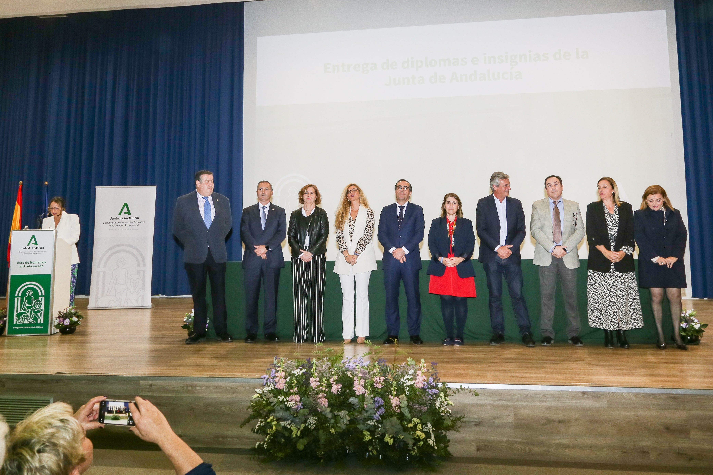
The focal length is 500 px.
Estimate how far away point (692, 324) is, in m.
4.016
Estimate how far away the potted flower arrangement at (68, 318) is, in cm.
489.8
